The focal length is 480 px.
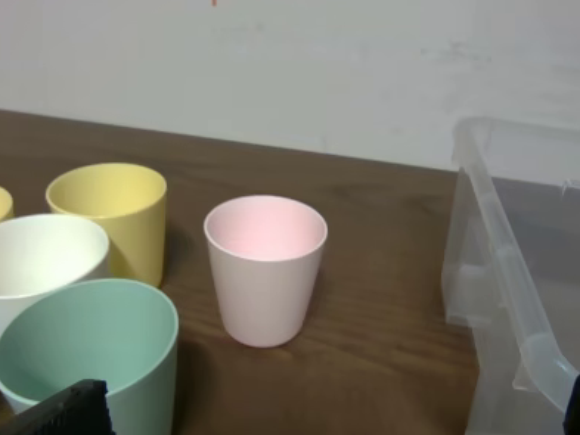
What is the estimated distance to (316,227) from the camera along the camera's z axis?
0.312m

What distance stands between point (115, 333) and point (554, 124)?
1.715ft

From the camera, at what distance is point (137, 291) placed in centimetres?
25.1

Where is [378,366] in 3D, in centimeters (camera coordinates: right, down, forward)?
(6.1, 10.2, 32.0)

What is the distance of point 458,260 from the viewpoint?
1.117 ft

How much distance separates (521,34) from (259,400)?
46.6 cm

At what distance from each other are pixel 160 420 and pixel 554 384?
183 millimetres

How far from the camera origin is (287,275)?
0.941ft

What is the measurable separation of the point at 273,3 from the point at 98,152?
26.8 cm

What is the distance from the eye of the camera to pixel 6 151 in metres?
0.578

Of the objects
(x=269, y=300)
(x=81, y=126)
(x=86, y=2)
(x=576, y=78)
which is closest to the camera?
(x=269, y=300)

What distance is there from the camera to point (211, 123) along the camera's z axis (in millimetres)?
636

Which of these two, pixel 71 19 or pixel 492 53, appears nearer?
pixel 492 53

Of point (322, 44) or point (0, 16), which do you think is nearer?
point (322, 44)

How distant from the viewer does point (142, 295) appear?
0.251m

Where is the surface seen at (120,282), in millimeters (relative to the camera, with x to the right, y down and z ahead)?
(-87, 34, 253)

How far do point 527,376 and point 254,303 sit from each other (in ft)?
0.586

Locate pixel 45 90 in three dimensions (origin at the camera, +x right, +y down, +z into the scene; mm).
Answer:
(-321, -167, 663)

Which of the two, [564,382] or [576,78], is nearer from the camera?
[564,382]

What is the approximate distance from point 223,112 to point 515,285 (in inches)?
19.63

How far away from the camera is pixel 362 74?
1.853 ft

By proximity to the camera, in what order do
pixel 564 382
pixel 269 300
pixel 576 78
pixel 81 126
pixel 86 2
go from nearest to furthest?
pixel 564 382 → pixel 269 300 → pixel 576 78 → pixel 86 2 → pixel 81 126

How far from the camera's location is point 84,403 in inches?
3.71
